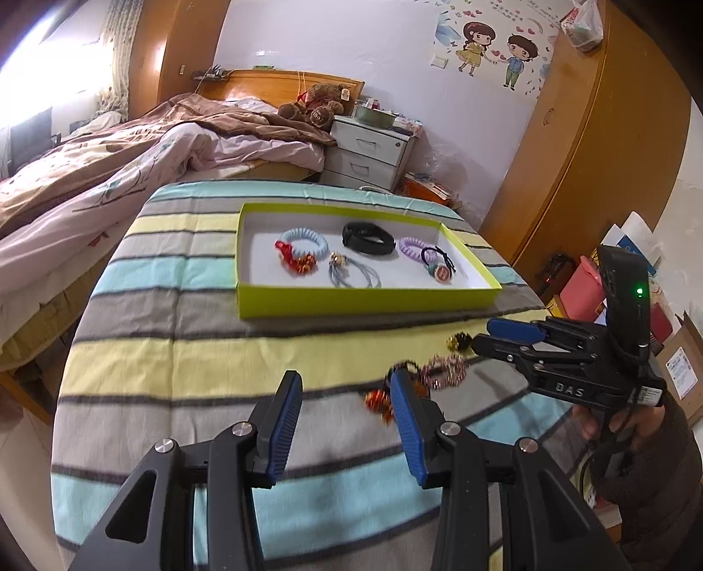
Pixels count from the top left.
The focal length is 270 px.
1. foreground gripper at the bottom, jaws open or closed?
open
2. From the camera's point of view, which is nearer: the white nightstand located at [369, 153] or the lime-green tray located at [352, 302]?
the lime-green tray
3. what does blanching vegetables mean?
brief boil, then ice water
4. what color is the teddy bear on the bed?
brown
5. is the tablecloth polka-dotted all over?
no, it's striped
